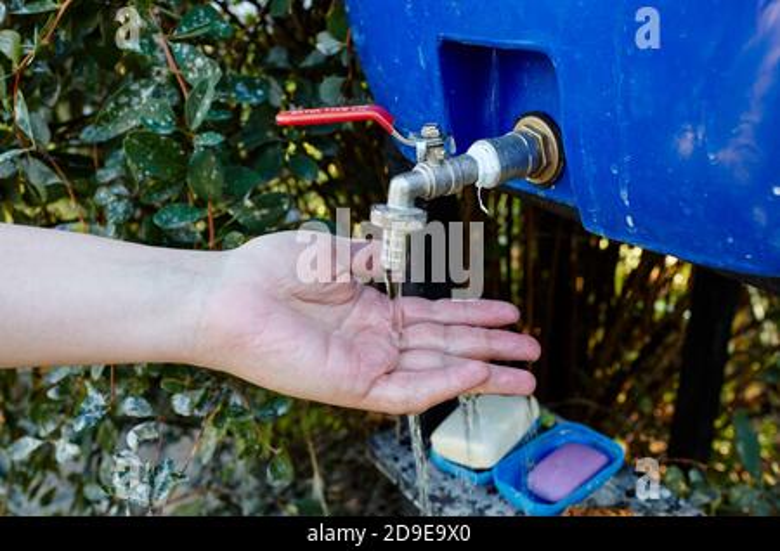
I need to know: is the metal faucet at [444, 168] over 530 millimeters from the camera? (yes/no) Yes.
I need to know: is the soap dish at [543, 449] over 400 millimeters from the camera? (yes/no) Yes.
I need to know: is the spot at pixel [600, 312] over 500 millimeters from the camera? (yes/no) Yes.
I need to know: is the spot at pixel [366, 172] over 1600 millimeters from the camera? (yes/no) No.
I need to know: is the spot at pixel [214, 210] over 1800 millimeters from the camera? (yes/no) No.
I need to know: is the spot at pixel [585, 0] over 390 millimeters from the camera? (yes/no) Yes.
